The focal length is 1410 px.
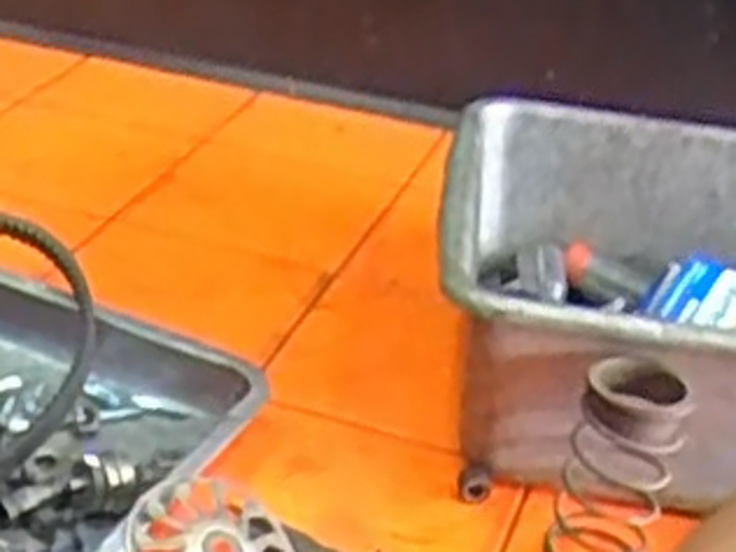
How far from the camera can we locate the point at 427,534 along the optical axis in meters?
0.84

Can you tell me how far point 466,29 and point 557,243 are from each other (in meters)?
0.35

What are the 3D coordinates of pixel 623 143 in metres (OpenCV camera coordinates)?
(0.182, -0.095, 1.067)

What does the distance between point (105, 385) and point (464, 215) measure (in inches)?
9.86

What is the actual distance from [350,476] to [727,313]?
320 mm

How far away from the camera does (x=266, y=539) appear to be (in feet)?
2.55

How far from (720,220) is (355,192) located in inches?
12.48

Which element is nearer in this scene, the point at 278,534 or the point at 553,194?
the point at 278,534

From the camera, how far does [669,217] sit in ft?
3.56

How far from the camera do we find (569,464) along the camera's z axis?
84.2 centimetres

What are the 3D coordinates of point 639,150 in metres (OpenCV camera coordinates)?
(0.194, -0.090, 1.069)

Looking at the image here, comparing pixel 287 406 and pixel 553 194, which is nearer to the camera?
pixel 287 406

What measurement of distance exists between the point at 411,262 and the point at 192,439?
296 millimetres

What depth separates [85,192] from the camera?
1208mm

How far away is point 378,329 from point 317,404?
4.31 inches

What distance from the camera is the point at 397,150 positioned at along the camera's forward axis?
4.323 ft

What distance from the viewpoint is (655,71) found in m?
1.30

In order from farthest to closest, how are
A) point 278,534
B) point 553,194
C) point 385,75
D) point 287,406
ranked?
point 385,75 → point 553,194 → point 287,406 → point 278,534

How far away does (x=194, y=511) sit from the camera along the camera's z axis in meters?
0.77

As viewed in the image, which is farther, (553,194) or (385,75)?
(385,75)

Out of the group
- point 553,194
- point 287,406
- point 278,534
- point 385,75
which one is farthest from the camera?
point 385,75

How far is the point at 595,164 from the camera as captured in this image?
1077 millimetres

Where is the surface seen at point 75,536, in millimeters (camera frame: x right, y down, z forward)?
(-166, 149, 786)
